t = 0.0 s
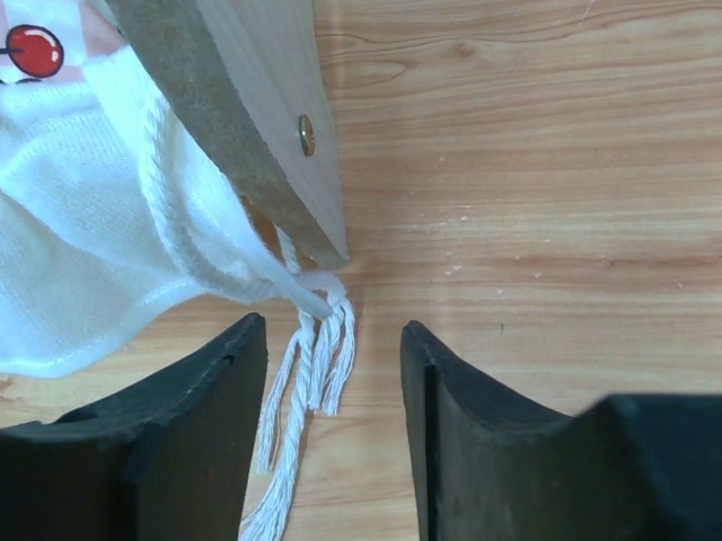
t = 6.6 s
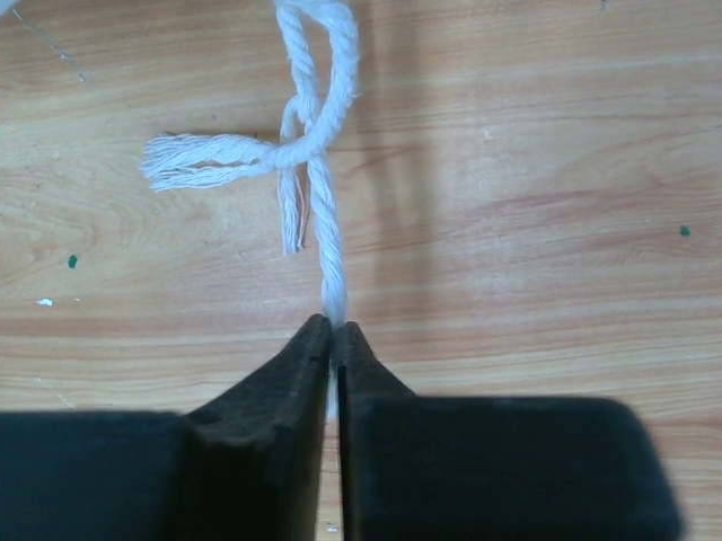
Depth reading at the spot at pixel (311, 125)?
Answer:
6.7 inches.
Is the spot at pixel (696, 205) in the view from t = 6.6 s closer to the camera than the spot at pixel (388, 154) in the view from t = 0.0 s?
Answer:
Yes.
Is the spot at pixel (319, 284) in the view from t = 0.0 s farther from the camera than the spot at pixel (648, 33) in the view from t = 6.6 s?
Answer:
Yes.
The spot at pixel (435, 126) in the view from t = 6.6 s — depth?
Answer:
6.6 inches.
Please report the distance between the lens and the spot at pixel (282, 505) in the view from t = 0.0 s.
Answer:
8.5 inches.
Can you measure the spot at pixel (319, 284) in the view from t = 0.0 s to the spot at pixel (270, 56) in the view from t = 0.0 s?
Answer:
4.6 inches.
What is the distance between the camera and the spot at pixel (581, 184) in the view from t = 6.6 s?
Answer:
6.6 inches.
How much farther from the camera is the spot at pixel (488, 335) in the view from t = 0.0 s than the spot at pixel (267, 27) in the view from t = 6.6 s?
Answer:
2.3 inches.
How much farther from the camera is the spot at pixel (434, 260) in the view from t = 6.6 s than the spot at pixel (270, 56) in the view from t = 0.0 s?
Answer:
2.8 inches.
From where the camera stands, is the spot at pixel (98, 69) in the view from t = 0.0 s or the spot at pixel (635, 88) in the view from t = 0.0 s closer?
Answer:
The spot at pixel (98, 69) in the view from t = 0.0 s.
